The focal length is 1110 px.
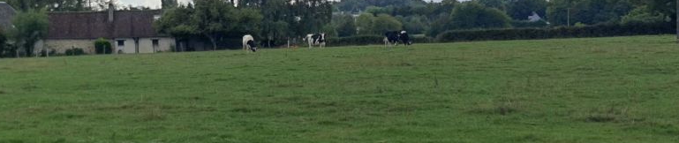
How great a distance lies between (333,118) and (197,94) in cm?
731

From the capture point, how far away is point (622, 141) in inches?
677

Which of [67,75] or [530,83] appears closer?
[530,83]

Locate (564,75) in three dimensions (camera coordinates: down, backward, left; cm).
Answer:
(11, -3102, -622)

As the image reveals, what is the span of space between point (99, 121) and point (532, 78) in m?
13.6

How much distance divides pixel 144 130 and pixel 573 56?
23.3m

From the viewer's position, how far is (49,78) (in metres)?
35.8

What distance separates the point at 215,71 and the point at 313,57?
28.2 ft

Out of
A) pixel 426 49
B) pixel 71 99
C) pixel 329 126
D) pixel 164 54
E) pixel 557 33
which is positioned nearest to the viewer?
pixel 329 126

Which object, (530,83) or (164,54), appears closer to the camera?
(530,83)

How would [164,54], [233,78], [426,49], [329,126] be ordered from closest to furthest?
1. [329,126]
2. [233,78]
3. [426,49]
4. [164,54]

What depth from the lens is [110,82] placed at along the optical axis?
32661 millimetres

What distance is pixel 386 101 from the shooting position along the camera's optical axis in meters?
24.3

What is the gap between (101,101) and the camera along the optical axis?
25911 mm

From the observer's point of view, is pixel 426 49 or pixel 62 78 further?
pixel 426 49

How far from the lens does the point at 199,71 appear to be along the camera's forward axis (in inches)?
1448

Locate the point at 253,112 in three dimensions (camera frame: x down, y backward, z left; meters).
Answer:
(0.83, -22.52, 1.74)

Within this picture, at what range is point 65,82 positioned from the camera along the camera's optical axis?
33225mm

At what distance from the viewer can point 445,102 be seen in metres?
23.8

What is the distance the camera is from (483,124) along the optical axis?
19759 mm

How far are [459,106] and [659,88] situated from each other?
599cm

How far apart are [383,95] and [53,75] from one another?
1577 cm

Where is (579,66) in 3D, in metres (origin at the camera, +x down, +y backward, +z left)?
(-0.15, -33.95, -7.26)
